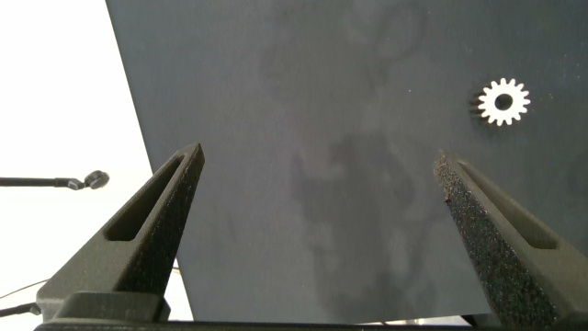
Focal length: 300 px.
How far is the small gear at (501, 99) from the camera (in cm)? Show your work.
Actual size ≈ 3.9 cm
Edges: (487, 87), (520, 116)
Size in the image = sqrt((520 - 487)^2 + (116 - 87)^2) = 44 px
Distance from the camera = focal length * actual size / size in the image = 300 * 3.9 / 44 = 26.6 cm
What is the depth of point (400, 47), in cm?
30.4
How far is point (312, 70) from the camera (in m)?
0.33
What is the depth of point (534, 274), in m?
0.07
